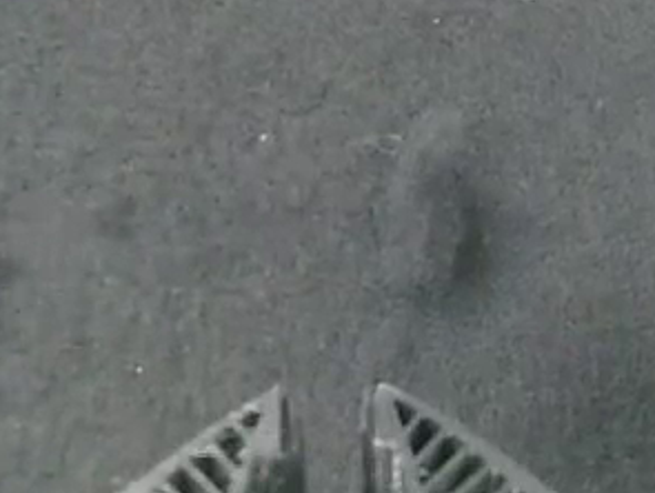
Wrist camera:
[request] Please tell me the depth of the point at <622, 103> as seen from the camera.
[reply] 0.214 m.
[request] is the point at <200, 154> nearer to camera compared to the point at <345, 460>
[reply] No.
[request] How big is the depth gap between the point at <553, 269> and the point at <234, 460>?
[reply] 0.080 m.
